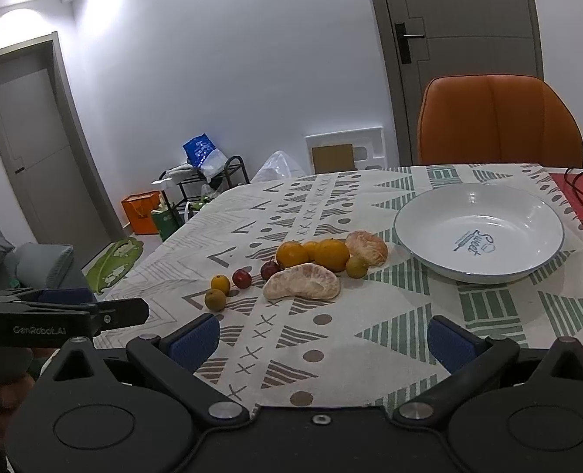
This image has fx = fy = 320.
Looking at this photo, would you say the spot at pixel column 491, row 94 is nearer to the camera than the spot at pixel column 211, row 12?
yes
Looking at this photo, would you say the spot at pixel column 231, row 146 is nearer to the camera than the spot at pixel column 232, row 32?
no
Looking at this photo, would you say the spot at pixel column 182, row 172 is nearer to the camera than the spot at pixel column 114, row 229?
yes
Let me know the depth of the spot at pixel column 65, row 224. (Unit: m)
2.26 m
